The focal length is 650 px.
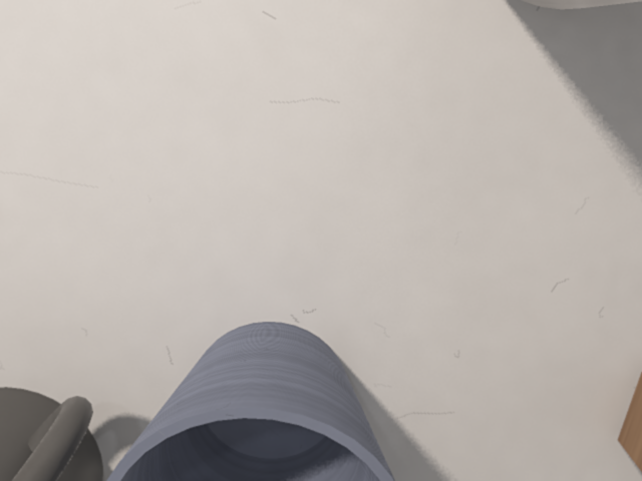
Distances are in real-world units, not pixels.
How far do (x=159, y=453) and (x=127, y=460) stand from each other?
4.5cm

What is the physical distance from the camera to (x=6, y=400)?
238 millimetres

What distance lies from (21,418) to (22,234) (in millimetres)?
66

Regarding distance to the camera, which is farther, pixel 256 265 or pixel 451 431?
pixel 451 431

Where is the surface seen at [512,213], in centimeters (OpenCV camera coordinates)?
(6.7, -0.9, 22.8)

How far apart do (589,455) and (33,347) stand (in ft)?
0.723

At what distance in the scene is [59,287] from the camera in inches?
9.22

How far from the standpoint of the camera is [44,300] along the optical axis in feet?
0.773

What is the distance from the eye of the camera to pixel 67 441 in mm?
184

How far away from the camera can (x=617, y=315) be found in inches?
9.47

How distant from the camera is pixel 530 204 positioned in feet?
0.746

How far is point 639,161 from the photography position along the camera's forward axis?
0.223 meters

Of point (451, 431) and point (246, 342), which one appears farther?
point (451, 431)

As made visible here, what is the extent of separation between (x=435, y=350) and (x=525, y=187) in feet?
0.224

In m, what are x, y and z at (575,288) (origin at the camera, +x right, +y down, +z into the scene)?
(0.093, 0.017, 0.237)

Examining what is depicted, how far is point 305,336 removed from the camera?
0.760 feet

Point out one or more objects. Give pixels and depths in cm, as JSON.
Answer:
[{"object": "cup", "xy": [260, 388], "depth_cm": 17.3}]
